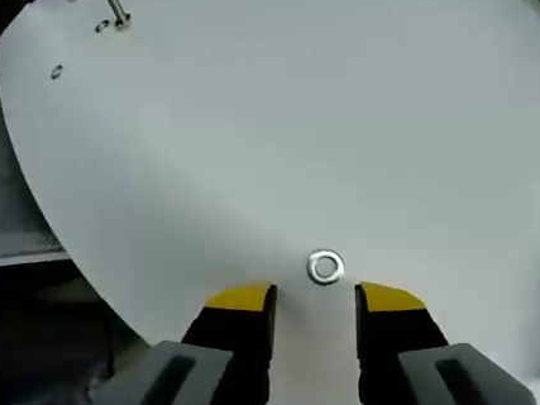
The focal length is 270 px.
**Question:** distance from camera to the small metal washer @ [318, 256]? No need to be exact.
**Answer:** ~5 inches

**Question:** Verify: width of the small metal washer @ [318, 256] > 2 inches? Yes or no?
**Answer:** no

